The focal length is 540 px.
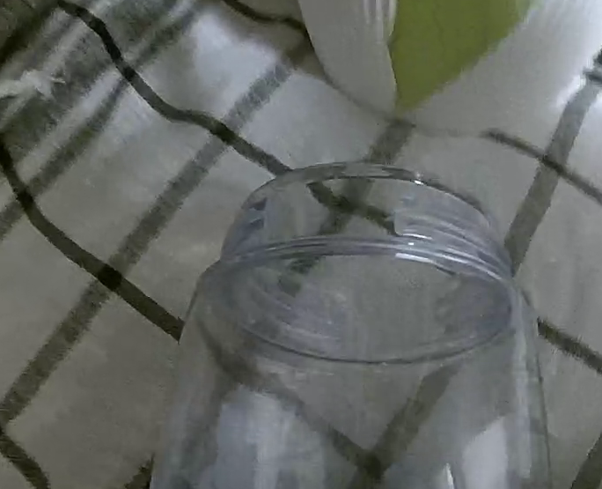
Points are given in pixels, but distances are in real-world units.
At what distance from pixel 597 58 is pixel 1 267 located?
255mm

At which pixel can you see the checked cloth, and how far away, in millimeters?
(13, 359), 155 millimeters

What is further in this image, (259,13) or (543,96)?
(259,13)

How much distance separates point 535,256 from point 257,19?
0.15 m

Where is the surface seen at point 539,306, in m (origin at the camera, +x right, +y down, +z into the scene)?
(0.073, 0.017, 0.155)

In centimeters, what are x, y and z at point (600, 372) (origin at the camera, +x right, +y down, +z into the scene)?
(9.1, 3.6, 14.3)

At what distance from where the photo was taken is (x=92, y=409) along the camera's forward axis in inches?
5.76

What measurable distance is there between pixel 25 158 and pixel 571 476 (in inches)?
8.55

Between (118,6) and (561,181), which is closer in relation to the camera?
(561,181)

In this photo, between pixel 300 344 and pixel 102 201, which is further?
pixel 102 201

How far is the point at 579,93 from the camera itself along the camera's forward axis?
0.651 ft

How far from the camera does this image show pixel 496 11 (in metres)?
0.07

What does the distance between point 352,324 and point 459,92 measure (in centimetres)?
12.0

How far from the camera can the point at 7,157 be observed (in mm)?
188

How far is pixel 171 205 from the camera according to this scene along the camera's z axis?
17.8 cm

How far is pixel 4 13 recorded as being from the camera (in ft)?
0.59

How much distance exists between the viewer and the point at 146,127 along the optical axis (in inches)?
7.70

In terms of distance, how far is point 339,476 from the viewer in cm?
7.1
